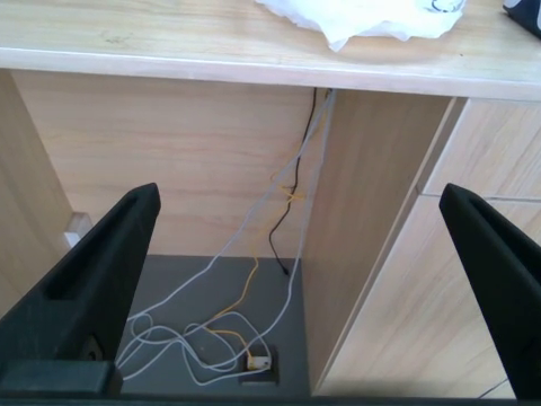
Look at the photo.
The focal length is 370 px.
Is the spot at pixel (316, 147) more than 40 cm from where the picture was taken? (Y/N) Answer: Y
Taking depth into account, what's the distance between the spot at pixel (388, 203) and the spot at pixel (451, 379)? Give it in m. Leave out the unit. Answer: 0.580
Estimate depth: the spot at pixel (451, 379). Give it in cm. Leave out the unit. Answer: 85.5
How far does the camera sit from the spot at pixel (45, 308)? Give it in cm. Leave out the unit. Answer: 7.9
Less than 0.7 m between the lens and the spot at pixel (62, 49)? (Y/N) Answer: Y
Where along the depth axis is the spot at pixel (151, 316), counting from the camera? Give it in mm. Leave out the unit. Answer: 1178
